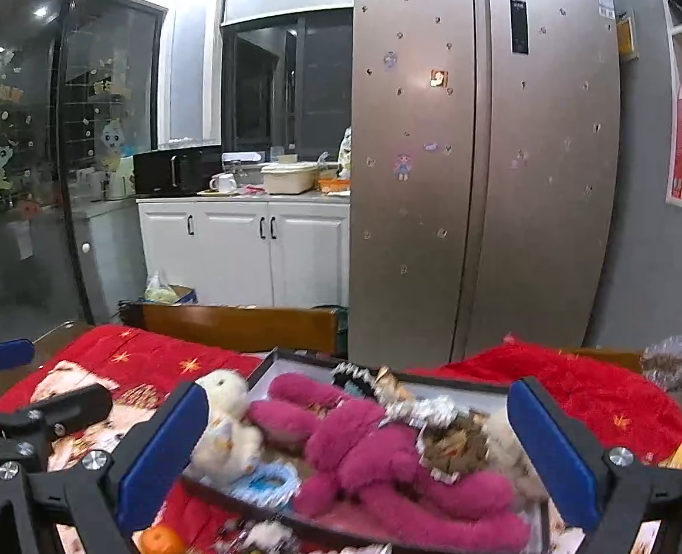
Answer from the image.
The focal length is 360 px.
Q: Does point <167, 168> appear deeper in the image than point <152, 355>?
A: Yes
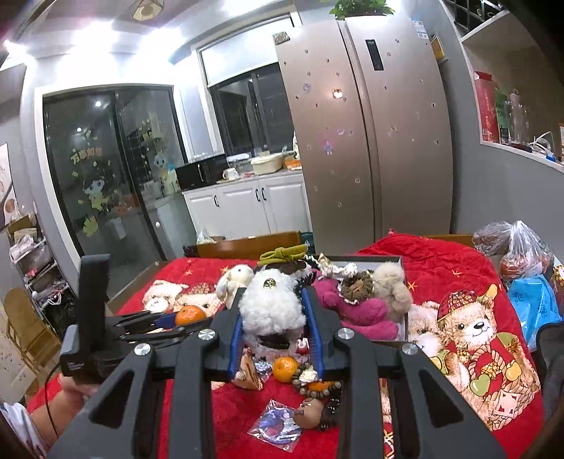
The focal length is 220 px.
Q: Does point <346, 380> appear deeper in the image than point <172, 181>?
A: No
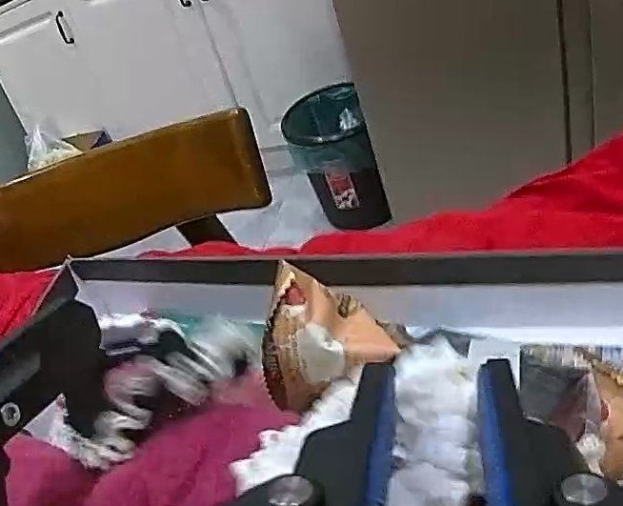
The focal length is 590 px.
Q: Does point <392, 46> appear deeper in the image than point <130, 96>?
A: No
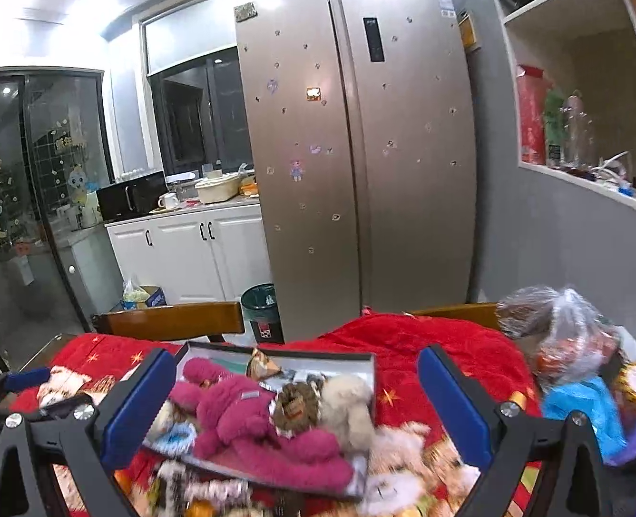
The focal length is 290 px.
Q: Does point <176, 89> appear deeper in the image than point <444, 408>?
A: Yes
